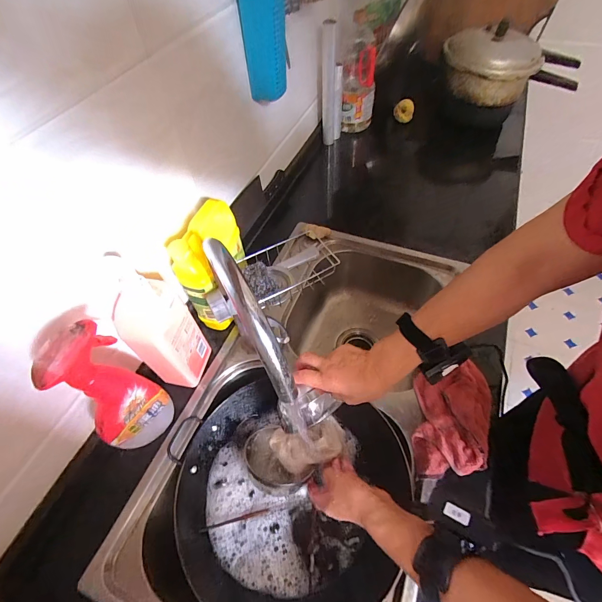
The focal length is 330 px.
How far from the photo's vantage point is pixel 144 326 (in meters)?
0.448

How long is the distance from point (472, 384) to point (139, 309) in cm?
51.6

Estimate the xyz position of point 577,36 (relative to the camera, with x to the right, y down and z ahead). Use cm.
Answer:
(72.9, -69.8, 87.5)

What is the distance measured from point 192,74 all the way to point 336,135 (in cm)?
53.3

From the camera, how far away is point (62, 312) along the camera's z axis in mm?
415

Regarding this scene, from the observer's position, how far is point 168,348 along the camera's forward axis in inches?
19.19

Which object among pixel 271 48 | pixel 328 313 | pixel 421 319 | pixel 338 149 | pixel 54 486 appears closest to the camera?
pixel 421 319

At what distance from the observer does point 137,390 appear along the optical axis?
0.459m

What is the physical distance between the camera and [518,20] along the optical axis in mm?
897

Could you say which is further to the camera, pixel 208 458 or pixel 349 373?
pixel 208 458

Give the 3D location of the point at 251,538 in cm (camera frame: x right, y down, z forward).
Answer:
(-7.4, 35.8, 50.0)

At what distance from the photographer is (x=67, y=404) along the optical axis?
464 millimetres

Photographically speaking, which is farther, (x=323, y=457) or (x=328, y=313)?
(x=328, y=313)

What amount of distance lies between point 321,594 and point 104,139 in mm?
652

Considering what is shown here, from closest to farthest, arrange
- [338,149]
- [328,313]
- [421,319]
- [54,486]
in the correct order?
[421,319]
[54,486]
[328,313]
[338,149]

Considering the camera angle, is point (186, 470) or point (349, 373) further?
point (186, 470)

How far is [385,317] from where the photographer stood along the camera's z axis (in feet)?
2.730

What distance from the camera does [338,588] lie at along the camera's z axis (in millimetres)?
448

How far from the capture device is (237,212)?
0.715 meters

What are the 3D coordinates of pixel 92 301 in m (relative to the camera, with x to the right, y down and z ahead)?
(-0.283, 0.001, 0.449)

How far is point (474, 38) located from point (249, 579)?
1.194m

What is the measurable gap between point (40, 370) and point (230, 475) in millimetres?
337

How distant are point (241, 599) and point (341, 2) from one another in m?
1.142
